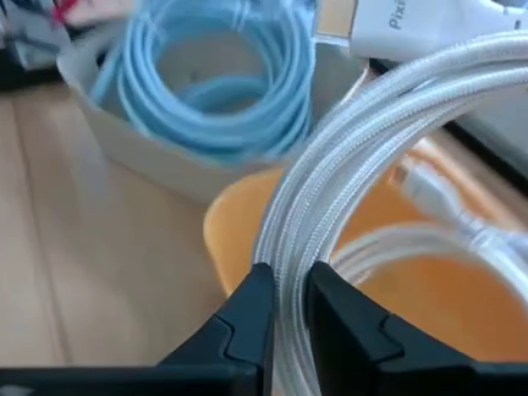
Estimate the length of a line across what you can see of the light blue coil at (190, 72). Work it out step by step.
Real size ≈ 15.7 cm
Endpoints: (108, 54), (309, 100)
Size in pixels = √((309 - 108)² + (100 - 54)²) = 206 px
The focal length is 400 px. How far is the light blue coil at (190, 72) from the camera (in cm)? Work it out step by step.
Distance = focal length × real size / size in pixels = 400 × 15.7 / 206 = 30.5 cm
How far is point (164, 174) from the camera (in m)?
0.298
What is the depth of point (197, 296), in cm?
25.4
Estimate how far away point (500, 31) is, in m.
0.105
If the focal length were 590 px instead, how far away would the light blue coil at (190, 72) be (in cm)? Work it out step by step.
Distance = focal length × real size / size in pixels = 590 × 15.7 / 206 = 45.0 cm
